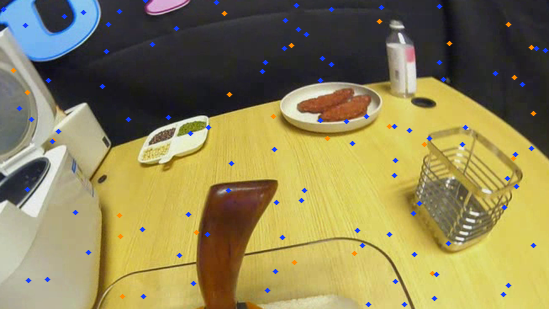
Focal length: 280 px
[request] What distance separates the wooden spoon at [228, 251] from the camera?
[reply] ~9 cm.
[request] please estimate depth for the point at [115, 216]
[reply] ~37 cm.
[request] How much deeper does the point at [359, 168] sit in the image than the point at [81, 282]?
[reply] ~18 cm.
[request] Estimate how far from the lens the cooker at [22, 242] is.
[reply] ~14 cm.
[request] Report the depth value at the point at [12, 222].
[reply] ~14 cm.
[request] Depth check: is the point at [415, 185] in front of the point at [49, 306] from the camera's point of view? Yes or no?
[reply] No.
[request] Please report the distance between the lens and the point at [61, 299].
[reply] ~17 cm.
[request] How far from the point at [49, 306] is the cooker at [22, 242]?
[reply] ~9 cm.
